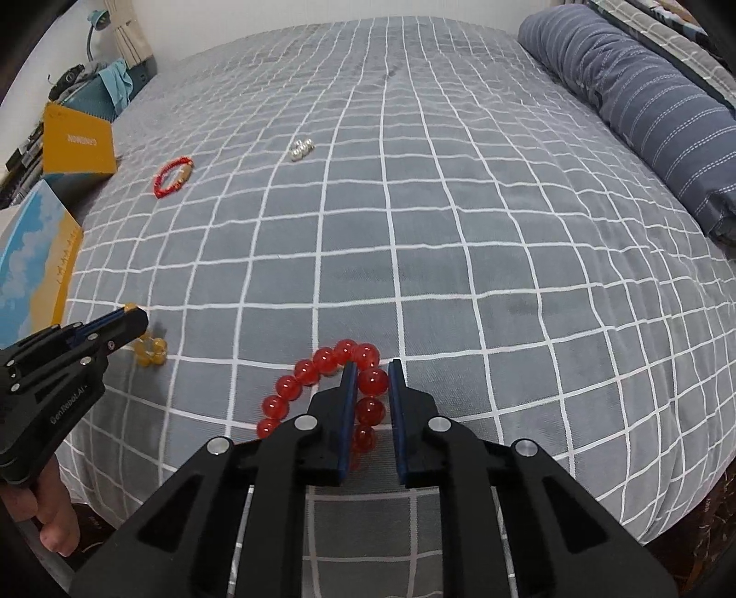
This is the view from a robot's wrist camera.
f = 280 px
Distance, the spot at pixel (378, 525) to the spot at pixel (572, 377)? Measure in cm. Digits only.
14.1
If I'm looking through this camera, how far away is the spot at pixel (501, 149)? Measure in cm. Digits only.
25.1
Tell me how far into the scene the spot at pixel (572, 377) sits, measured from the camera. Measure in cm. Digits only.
14.2
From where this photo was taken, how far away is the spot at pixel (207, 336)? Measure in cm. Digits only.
15.9
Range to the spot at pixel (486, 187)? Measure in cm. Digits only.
21.6
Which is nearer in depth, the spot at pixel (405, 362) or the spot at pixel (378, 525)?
spot at pixel (378, 525)
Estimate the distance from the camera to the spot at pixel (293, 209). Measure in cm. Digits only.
20.4
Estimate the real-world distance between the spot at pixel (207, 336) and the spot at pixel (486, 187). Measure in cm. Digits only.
24.3
